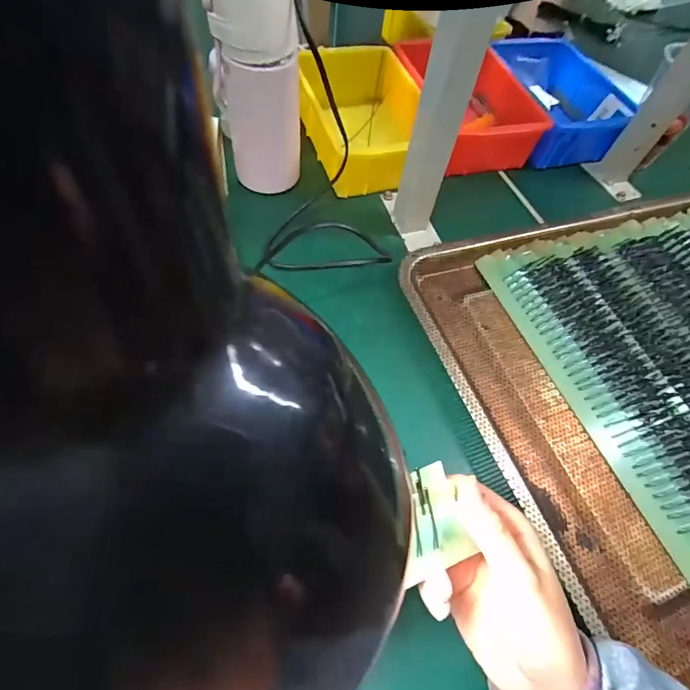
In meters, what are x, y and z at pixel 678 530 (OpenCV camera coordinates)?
(0.240, 0.133, 0.304)

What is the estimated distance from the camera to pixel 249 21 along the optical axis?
333 mm

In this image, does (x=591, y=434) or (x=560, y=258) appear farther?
(x=560, y=258)

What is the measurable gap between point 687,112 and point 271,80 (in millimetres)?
492

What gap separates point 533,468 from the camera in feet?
1.085

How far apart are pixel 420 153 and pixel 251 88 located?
17.5 centimetres

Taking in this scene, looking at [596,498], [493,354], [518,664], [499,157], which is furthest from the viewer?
[499,157]

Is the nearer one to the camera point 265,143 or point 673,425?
point 673,425

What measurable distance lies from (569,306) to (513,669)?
0.293m

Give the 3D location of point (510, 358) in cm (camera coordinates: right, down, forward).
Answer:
(14.9, 1.2, 38.0)

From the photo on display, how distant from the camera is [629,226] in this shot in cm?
48.5

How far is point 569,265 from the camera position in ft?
1.349

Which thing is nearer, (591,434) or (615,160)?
(591,434)

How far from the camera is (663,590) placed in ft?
0.954

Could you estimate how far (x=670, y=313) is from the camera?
398 mm

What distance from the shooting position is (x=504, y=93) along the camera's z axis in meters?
0.526

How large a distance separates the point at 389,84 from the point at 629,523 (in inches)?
21.11

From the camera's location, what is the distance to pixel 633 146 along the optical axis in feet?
1.611

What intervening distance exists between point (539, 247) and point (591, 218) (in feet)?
0.349

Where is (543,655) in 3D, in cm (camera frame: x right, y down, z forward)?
(9.5, 14.8, 20.2)

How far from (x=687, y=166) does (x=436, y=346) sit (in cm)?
64.8

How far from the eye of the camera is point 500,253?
1.415ft

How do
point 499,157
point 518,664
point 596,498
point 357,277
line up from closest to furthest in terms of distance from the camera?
1. point 518,664
2. point 596,498
3. point 357,277
4. point 499,157
